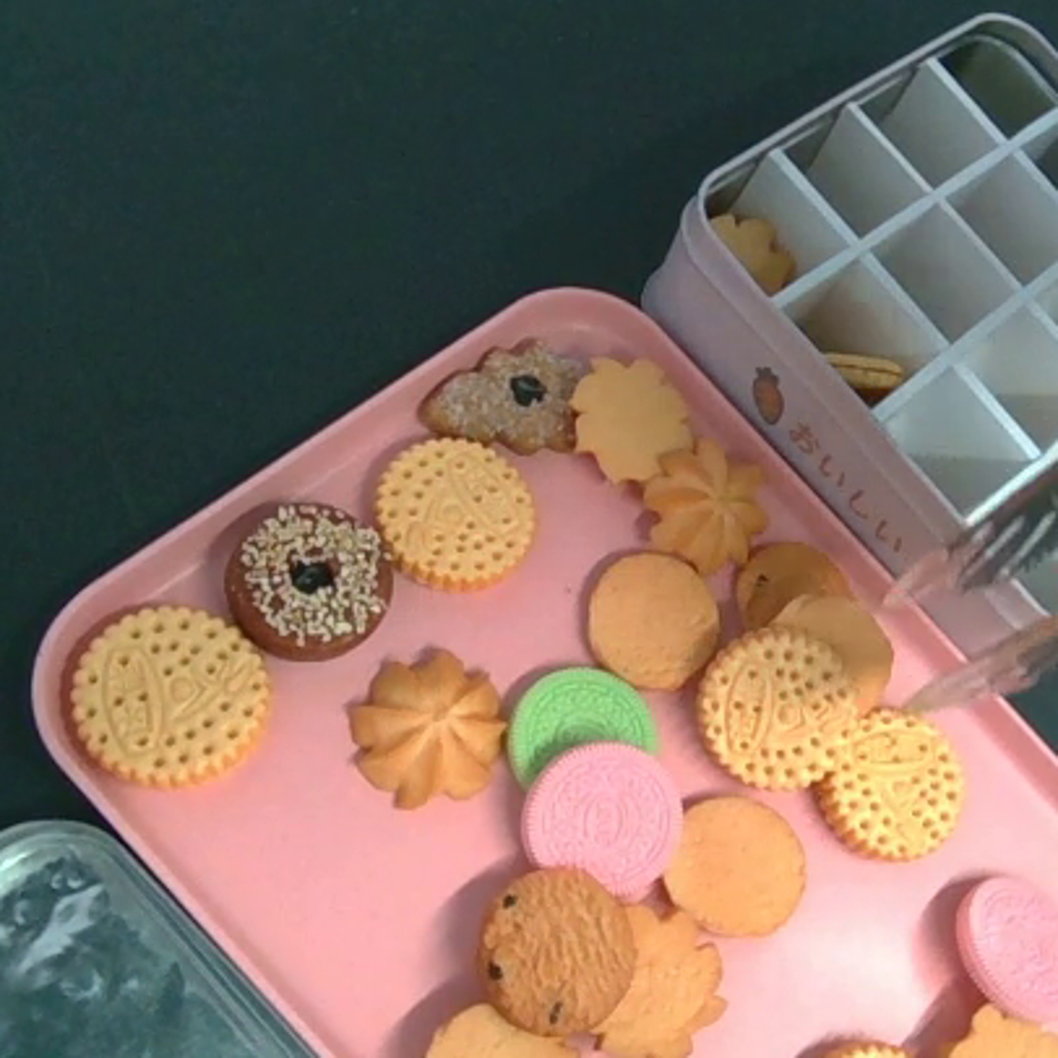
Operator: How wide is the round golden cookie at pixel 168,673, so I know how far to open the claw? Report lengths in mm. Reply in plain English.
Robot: The round golden cookie at pixel 168,673 has a width of 48 millimeters.
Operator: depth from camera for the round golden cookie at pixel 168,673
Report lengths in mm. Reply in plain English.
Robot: Along the camera's viewing axis, the round golden cookie at pixel 168,673 is 294 millimeters out.
